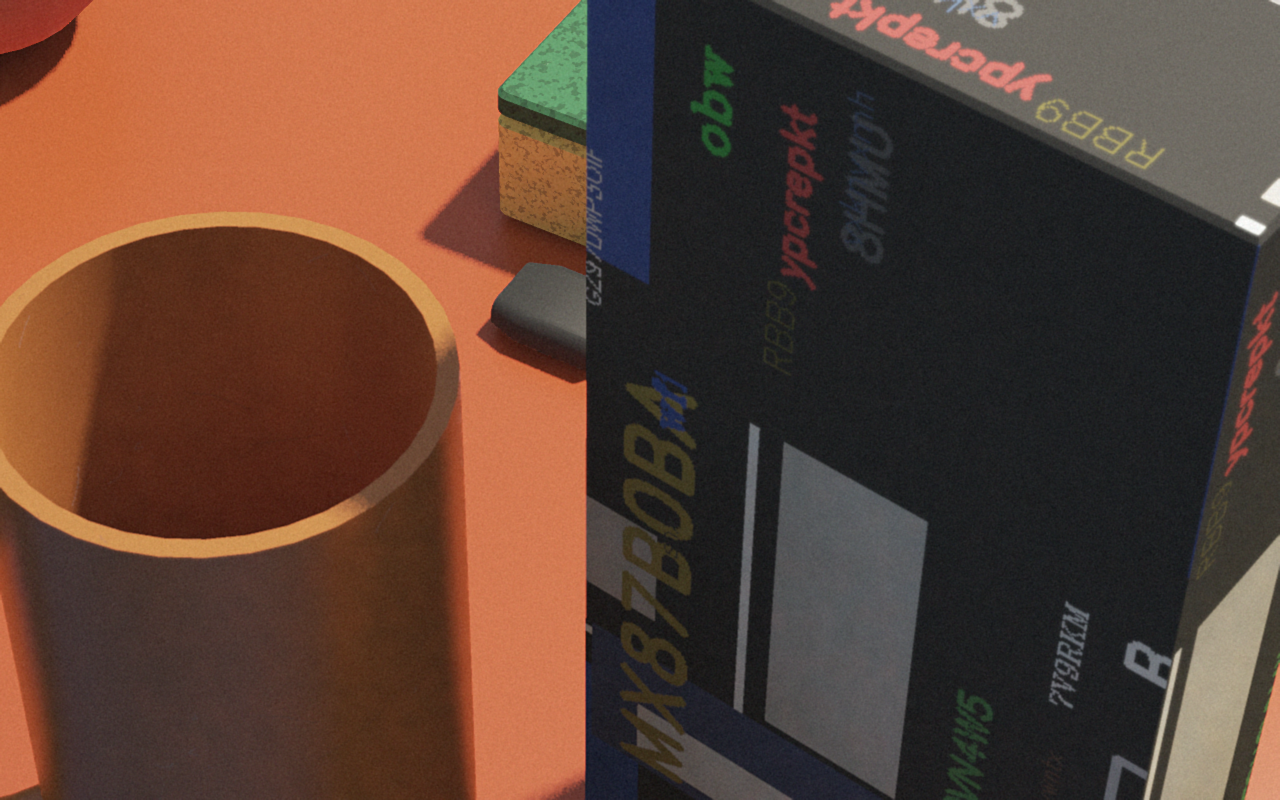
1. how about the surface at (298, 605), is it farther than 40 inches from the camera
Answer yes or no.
No
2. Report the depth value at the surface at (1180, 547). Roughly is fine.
It's roughly 14 inches from the lens.
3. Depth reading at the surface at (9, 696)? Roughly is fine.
20 inches from the camera.
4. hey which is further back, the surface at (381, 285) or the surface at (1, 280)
My answer is the surface at (1, 280).
